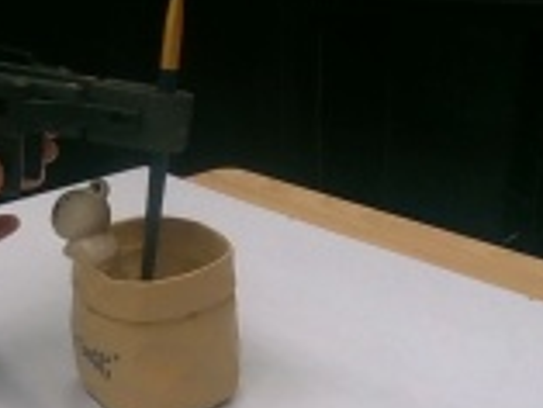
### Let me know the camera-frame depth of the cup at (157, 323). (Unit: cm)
The distance from the camera to the cup at (157, 323) is 31.0cm.

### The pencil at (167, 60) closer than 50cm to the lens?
yes

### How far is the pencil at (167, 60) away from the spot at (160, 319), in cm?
The straight-line distance between the pencil at (167, 60) and the spot at (160, 319) is 10.9cm.

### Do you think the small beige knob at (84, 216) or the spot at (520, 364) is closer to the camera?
Of the spot at (520, 364) and the small beige knob at (84, 216), the one nearer the lens is the small beige knob at (84, 216).

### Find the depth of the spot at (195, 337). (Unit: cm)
The distance between the lens and the spot at (195, 337) is 32.0cm.

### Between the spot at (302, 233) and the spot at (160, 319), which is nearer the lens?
The nearer to the camera, of the spot at (160, 319) and the spot at (302, 233), is the spot at (160, 319).

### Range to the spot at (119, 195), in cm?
The picture puts the spot at (119, 195) at a depth of 64.8cm.

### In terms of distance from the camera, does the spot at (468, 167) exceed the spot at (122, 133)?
yes

